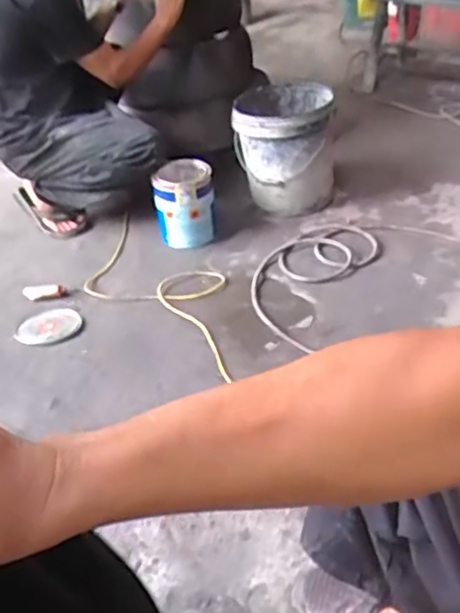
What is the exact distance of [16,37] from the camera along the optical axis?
5.400ft

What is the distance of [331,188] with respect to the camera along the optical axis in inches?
72.98

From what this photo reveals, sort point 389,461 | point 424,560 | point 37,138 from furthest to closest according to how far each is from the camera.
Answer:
point 37,138 → point 424,560 → point 389,461

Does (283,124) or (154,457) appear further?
(283,124)

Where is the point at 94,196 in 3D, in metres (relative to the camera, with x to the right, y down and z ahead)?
(-0.397, -0.321, 1.883)

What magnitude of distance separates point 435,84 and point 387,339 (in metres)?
2.501

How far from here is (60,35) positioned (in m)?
1.680

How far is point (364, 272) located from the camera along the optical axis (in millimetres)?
1547

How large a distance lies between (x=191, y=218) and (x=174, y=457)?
1469 mm

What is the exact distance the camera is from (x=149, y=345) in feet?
4.734

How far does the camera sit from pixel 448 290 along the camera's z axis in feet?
4.842

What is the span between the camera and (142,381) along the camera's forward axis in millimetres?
1341

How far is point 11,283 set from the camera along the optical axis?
5.768 feet

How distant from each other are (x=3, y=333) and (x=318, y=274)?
0.781 m

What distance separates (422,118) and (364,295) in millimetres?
1012

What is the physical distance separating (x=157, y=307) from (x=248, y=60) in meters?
1.146

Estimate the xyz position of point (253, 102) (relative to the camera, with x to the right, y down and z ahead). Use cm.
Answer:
(7.2, -60.8, 188.4)

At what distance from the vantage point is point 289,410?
0.292 metres

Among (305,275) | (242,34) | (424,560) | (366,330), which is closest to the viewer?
(424,560)

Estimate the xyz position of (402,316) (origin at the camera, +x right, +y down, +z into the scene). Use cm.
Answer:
(40.3, 2.3, 143.1)

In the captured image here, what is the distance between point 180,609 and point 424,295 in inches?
35.82

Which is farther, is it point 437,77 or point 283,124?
point 437,77
